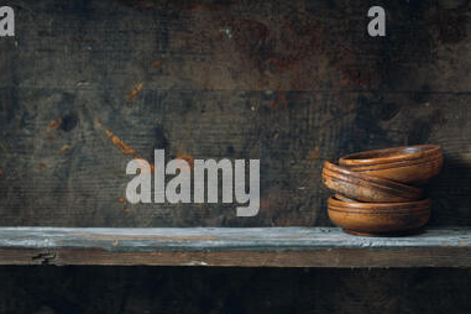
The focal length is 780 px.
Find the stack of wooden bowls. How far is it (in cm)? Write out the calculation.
Location: (382, 189)
Edge pixels: (328, 208), (441, 166)
Size in the image = sqrt((441 - 328)^2 + (208 - 166)^2) = 121 px
Real size ≈ 14.2 cm
Depth = focal length * real size / size in the image = 780 * 14.2 / 121 = 91.5 cm
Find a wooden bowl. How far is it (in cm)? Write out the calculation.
Location: (398, 163)
Edge pixels: (340, 163), (441, 163)
Size in the image = 441 - 340 = 101 px
Real size ≈ 11.9 cm
Depth = focal length * real size / size in the image = 780 * 11.9 / 101 = 91.9 cm
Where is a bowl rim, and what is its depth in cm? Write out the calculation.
Location: (378, 205)
Edge pixels: (328, 205), (430, 205)
Size in the image = 430 - 328 = 102 px
Real size ≈ 12.0 cm
Depth = focal length * real size / size in the image = 780 * 12.0 / 102 = 91.8 cm
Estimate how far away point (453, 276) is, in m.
1.03
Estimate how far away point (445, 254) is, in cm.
89.0
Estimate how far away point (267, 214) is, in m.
1.04
